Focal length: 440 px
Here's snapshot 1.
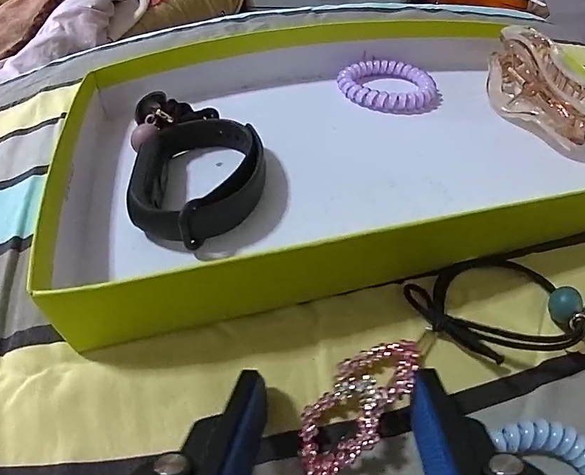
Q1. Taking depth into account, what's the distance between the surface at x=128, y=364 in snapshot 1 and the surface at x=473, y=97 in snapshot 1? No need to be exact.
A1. about 222 millimeters

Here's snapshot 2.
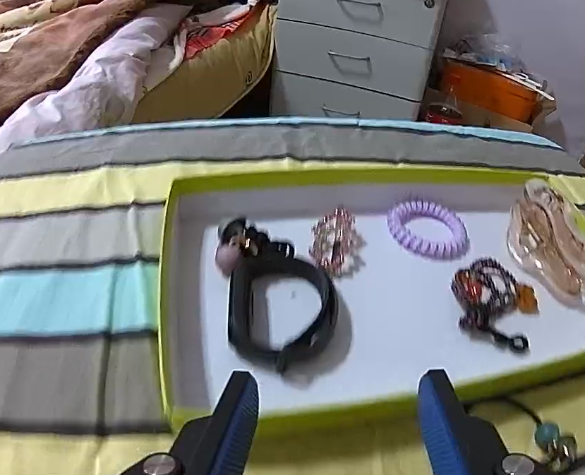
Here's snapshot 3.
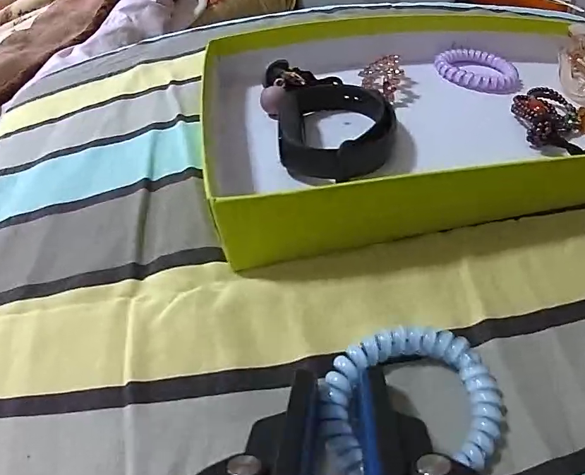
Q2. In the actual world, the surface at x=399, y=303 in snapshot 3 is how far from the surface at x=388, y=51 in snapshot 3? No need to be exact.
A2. about 181 millimeters

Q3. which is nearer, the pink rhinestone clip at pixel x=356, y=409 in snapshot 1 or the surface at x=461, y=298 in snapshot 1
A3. the pink rhinestone clip at pixel x=356, y=409 in snapshot 1

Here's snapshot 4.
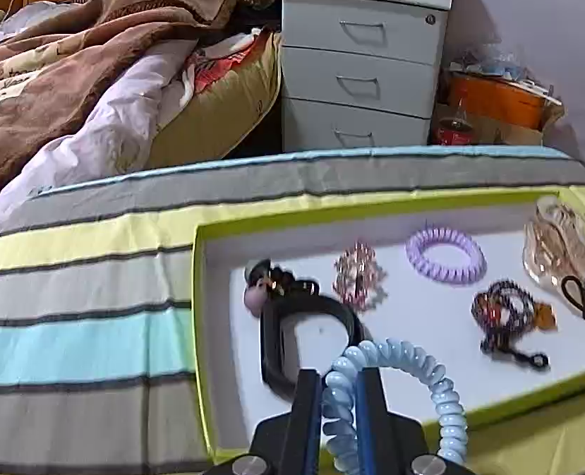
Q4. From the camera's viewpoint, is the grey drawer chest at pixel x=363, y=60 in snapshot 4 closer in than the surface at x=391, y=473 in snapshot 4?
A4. nope

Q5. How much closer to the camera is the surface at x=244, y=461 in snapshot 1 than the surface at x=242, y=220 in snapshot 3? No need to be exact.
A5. 51 millimeters

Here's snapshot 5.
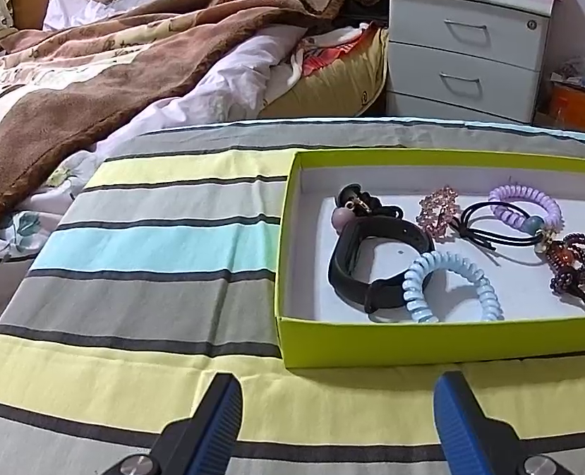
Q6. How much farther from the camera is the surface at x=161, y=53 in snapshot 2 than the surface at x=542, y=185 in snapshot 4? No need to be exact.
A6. 396 millimeters

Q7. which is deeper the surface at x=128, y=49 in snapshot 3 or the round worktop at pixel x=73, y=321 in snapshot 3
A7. the surface at x=128, y=49 in snapshot 3

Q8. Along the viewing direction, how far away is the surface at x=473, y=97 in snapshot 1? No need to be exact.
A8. about 227 millimeters

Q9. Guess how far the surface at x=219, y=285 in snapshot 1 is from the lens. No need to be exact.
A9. about 123 millimeters

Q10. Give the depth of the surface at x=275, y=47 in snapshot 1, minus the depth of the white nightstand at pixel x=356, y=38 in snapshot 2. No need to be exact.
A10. -714 millimeters

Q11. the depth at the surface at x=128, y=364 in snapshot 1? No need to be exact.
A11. about 132 millimeters

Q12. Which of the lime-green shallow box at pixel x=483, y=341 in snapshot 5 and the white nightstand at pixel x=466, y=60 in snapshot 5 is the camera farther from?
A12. the white nightstand

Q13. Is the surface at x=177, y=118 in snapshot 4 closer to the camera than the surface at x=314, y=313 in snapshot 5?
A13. nope

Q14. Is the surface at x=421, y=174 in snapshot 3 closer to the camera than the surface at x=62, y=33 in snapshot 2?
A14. yep

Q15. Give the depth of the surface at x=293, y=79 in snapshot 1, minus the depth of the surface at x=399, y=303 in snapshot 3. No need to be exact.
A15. 95 millimeters

